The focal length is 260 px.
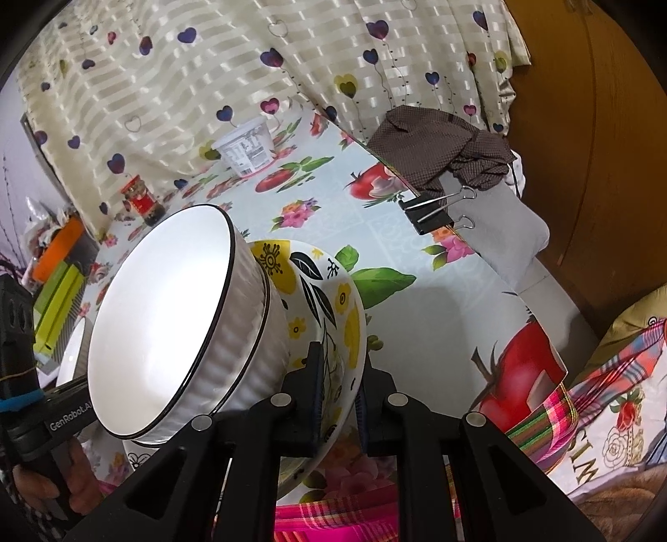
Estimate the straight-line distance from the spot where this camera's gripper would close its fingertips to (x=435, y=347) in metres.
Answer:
0.06

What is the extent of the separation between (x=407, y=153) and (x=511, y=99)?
450 mm

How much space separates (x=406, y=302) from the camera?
0.533 feet

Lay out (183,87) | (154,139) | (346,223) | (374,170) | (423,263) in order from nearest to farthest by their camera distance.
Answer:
1. (423,263)
2. (346,223)
3. (374,170)
4. (183,87)
5. (154,139)

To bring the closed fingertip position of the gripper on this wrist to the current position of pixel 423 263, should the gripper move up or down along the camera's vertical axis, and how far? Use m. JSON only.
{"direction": "up", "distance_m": 0.051}

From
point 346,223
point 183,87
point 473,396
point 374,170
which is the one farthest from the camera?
point 183,87

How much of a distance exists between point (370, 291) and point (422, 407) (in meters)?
0.11

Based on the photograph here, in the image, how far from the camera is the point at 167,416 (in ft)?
0.21

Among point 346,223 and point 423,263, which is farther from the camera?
point 346,223

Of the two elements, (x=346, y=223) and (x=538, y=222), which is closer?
(x=346, y=223)

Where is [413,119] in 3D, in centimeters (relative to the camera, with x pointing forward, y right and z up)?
(56.7, 21.8, 44.5)

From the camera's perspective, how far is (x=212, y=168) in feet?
2.06

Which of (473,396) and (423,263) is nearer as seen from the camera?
(473,396)

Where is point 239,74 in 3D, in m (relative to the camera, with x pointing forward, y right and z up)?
(0.464, -0.241, 0.540)

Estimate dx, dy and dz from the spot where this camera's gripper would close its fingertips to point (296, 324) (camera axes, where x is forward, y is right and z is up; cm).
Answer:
(2.8, -2.3, 1.1)

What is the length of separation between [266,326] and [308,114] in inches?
20.68

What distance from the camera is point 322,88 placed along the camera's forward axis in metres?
0.49

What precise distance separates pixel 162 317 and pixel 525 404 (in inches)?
7.92

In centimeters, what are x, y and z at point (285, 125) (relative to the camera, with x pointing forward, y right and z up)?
(57.1, -12.2, 41.1)

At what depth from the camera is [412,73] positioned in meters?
0.54

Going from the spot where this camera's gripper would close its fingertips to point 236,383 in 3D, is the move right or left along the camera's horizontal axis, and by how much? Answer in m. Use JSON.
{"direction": "left", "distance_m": 0.035}

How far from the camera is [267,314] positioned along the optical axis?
9.8 centimetres

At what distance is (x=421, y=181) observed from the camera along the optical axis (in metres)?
0.52

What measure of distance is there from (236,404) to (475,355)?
0.11 metres

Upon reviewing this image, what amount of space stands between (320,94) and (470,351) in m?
0.64

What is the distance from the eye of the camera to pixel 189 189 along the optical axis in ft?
1.93

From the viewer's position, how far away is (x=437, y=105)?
62.3 cm
